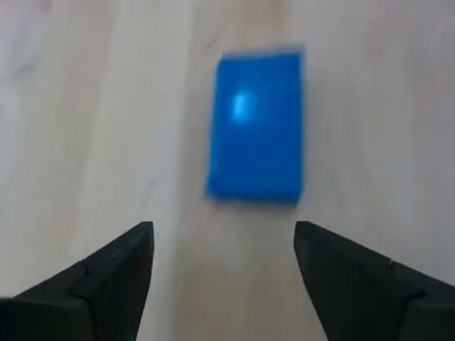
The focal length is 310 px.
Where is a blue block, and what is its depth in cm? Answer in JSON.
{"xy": [256, 136], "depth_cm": 11.3}
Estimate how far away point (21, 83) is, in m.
0.177
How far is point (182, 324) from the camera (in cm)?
11.7
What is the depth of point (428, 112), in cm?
11.9
